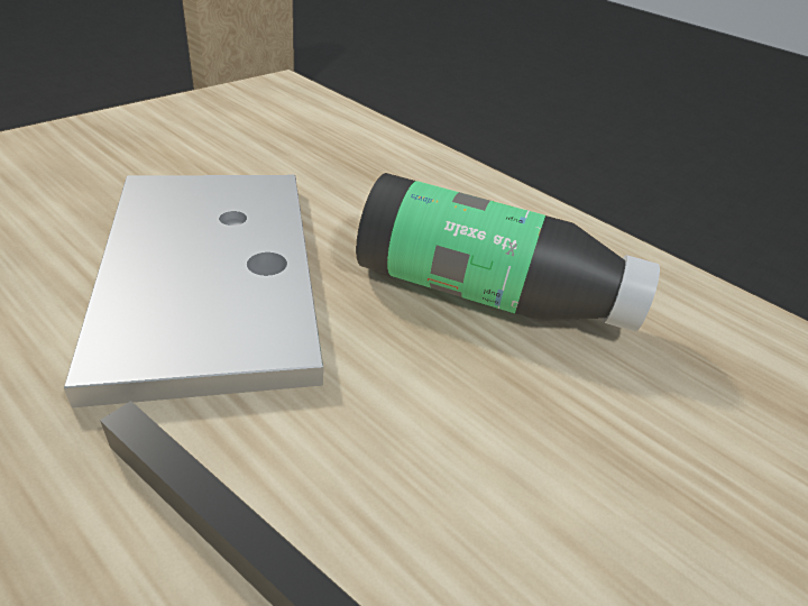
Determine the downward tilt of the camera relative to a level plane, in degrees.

40

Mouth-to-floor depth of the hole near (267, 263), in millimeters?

9

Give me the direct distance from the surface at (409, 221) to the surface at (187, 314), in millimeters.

96

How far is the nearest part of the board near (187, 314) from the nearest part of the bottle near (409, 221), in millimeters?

21

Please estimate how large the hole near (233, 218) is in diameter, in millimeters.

13

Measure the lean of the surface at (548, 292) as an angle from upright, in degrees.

10

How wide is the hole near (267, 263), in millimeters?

17

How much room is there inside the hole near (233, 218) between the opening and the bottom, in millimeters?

4

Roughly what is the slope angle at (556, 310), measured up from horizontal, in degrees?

77

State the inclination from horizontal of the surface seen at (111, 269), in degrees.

0

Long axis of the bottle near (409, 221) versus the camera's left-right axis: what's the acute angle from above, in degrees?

20

